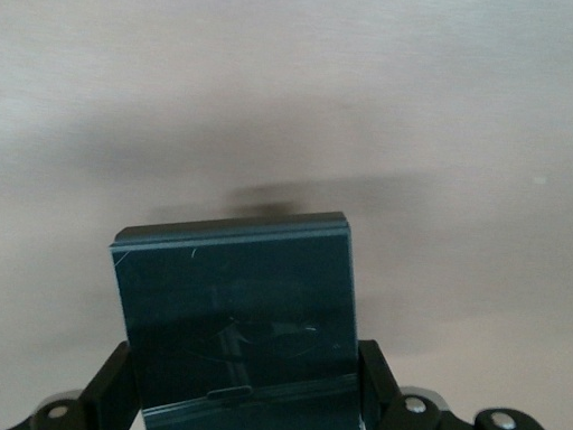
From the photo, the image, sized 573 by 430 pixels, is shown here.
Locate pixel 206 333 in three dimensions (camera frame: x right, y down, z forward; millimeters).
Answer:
(-24, 35, 131)

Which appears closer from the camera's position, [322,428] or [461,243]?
[322,428]

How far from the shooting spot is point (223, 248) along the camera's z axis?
0.405 feet

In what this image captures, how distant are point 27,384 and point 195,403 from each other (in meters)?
0.13

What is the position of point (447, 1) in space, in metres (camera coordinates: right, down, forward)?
(0.058, -0.077, 0.153)

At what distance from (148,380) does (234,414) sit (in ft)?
0.10

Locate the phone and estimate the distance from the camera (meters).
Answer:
(236, 319), 0.130 meters

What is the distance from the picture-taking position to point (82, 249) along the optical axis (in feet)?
0.63

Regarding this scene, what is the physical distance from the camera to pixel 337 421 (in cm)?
13.8

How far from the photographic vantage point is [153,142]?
174 mm

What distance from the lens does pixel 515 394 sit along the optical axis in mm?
208

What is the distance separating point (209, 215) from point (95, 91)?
2.66 inches

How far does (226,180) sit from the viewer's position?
17.9 centimetres

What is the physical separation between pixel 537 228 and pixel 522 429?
105mm

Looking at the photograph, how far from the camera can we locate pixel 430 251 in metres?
0.19

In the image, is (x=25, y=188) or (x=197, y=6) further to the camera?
(x=25, y=188)

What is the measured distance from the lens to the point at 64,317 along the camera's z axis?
20.4 centimetres
